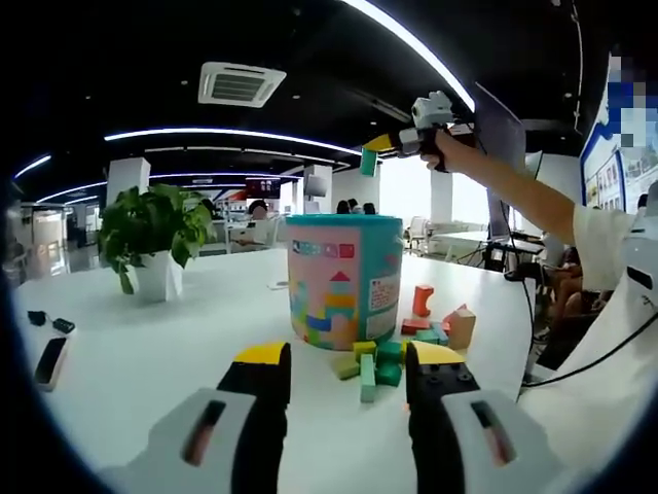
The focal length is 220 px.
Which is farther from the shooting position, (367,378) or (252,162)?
(252,162)

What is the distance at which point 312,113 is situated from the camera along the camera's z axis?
3.456 metres

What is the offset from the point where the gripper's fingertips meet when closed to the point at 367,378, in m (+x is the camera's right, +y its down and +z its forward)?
(0.030, 0.091, 0.086)

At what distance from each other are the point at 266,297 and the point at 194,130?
4065 mm

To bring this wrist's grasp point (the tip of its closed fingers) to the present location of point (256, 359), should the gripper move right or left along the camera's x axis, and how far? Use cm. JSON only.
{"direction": "left", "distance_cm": 3.6}

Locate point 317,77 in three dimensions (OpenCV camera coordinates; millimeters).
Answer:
(-352, -2392, 2293)

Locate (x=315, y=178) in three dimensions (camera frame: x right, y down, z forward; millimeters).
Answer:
(-467, -1223, 3543)

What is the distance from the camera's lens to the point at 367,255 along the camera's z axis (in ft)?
0.939

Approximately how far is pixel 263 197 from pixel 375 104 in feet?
8.260

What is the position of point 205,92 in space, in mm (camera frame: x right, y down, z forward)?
(-1642, -1889, 1668)

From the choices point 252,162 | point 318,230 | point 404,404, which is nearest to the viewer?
point 404,404

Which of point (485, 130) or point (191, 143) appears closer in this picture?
point (485, 130)

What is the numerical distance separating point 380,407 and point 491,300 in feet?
1.504

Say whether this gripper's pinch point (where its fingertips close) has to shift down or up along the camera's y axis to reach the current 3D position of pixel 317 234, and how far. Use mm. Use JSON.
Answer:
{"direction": "up", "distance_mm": 72}

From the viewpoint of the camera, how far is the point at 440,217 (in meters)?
4.735

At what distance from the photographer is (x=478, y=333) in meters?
0.328

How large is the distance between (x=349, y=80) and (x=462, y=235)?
2.673 meters

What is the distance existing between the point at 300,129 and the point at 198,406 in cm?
495.3

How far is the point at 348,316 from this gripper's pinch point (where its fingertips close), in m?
0.180

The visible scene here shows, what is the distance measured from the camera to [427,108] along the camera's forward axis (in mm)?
324

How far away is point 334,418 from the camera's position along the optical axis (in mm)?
180

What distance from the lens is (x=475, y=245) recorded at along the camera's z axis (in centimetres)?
199.1

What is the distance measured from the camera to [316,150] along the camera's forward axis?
5.651 m

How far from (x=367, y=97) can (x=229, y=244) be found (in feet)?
10.160

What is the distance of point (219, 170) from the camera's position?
574.7 cm

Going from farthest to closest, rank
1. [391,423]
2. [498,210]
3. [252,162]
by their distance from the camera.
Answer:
[252,162]
[498,210]
[391,423]
